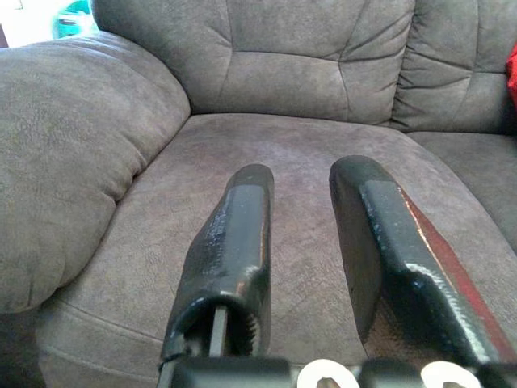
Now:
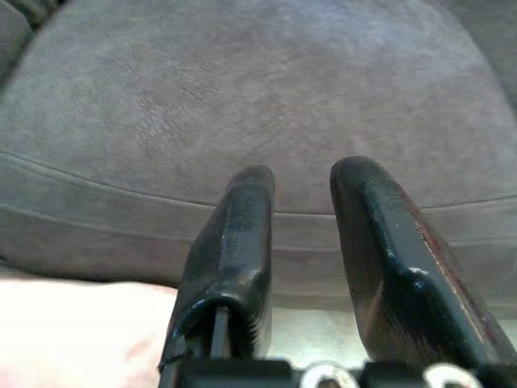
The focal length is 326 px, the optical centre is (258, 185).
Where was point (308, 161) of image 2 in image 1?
[340, 317]
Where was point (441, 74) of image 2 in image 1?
[445, 230]
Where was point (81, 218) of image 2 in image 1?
[142, 372]
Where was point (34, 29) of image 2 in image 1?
[117, 205]
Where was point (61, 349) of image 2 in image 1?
out of view
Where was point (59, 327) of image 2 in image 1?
out of view
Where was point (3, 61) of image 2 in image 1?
[98, 238]
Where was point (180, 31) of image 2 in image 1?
hidden
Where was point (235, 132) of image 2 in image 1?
[276, 293]
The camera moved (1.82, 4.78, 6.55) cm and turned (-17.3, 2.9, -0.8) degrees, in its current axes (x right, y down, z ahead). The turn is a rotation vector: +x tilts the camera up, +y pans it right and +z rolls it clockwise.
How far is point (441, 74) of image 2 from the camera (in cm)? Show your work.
Match in image 1: (445, 230)
Lens distortion: small
With the camera's turn undone = (445, 230) rotated by (17.3, -2.9, 0.8) degrees = (424, 133)
Parallax in y = 133 - 74 = 59 px
Pixels from centre = 133 - 185 = -52 px
Depth = (focal length * move down - pixels from centre * move ahead) / parallax = (326 * 4.78 - (-52) * 6.55) / 59 = (1558.28 - (-340.6)) / 59 = 1898.88 / 59 = 32.2 cm
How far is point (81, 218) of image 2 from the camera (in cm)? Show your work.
Match in image 1: (142, 372)
Lens distortion: small
With the camera's turn undone = (142, 372) rotated by (17.3, -2.9, 0.8) degrees = (136, 258)
Parallax in x = 136 - 81 = 55 px
Pixels from centre = 136 - 258 = -122 px
Depth = (focal length * move right - pixels from centre * move ahead) / parallax = (326 * 1.82 - (-122) * 6.55) / 55 = (593.32 - (-799.1)) / 55 = 1392.42 / 55 = 25.3 cm
